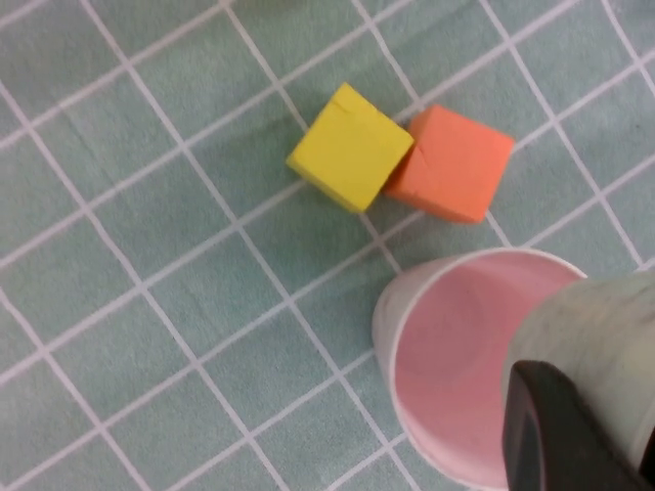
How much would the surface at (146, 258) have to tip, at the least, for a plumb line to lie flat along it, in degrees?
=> 90
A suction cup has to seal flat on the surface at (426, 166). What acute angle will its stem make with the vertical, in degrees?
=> 5
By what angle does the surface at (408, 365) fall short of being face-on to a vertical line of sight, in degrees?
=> 8
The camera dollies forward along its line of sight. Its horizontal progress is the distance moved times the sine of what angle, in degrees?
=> 7
